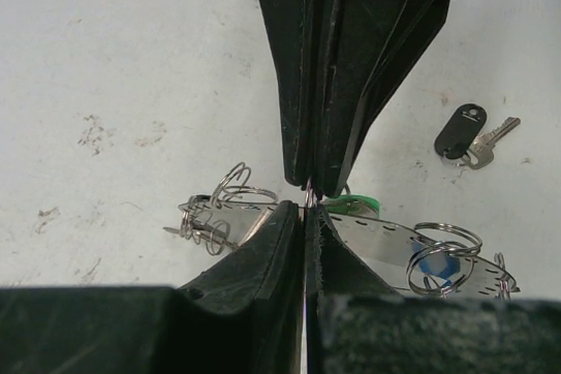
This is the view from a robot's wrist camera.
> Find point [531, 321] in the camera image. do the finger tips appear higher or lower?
Higher
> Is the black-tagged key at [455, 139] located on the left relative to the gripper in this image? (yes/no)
No
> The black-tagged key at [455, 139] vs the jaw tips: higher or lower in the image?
Higher
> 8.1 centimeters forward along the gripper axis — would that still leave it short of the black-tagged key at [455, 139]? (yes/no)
Yes
